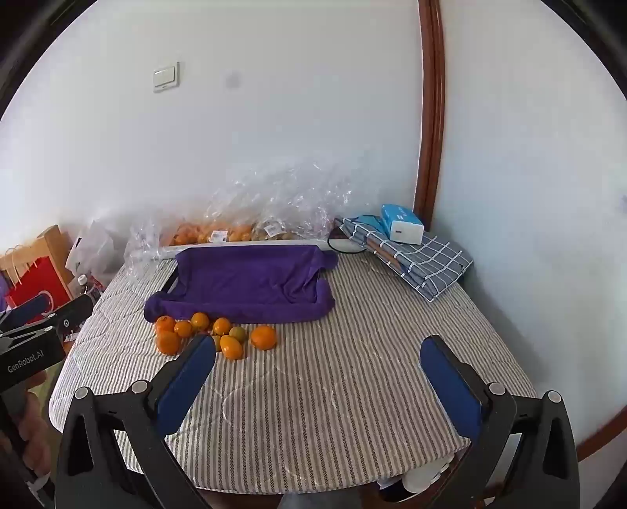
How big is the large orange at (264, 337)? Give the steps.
True size ≈ 4.2 cm
Edge pixels: (249, 337), (276, 337)
Size in the image = 276 − 249 = 27 px
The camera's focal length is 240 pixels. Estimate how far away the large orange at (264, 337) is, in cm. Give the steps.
Distance = focal length × true size ÷ size in the image = 240 × 4.2 ÷ 27 = 37.3 cm
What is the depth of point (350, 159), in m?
0.67
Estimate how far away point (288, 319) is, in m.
0.41
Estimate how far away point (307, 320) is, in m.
0.41
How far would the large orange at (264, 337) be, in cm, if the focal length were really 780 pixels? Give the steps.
Distance = focal length × true size ÷ size in the image = 780 × 4.2 ÷ 27 = 121.3 cm
